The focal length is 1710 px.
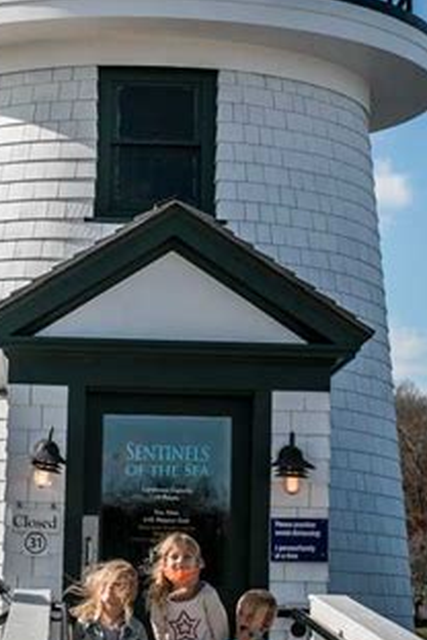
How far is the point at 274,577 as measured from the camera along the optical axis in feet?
36.0

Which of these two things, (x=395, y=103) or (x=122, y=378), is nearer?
(x=122, y=378)

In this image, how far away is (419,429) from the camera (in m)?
76.2

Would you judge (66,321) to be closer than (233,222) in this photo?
Yes

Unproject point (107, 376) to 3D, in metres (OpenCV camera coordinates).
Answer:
(-0.68, 0.36, 11.01)

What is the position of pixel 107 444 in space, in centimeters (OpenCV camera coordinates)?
(-68, 80, 1113)

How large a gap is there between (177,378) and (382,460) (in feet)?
14.1

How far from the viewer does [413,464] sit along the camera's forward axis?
71457mm

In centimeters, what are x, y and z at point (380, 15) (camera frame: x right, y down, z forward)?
(139, -253, 1417)

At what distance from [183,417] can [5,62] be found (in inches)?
180

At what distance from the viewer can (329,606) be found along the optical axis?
29.2 ft

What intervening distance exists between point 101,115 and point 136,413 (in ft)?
12.0

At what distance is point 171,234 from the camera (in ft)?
36.1

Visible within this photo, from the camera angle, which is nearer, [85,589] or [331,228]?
[85,589]

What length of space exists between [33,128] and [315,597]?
19.8ft

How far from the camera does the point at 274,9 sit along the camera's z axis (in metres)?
13.5

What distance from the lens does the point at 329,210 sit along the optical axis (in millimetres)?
14641

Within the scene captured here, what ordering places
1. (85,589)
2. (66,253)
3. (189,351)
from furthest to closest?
(66,253) → (189,351) → (85,589)

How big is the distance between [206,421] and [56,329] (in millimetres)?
1138

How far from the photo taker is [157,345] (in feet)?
35.8

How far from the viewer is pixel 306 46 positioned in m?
14.2

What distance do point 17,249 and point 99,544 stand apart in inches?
141

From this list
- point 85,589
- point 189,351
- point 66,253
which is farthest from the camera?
point 66,253
